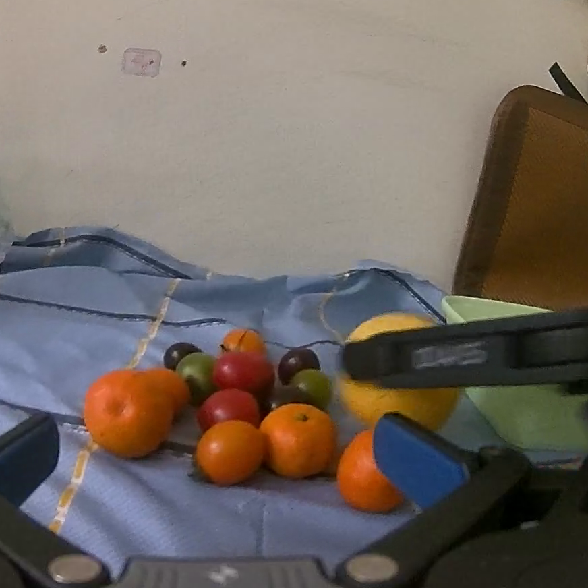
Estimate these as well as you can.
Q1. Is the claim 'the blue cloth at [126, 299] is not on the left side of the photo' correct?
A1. no

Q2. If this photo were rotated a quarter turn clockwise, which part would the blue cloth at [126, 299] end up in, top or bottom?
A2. top

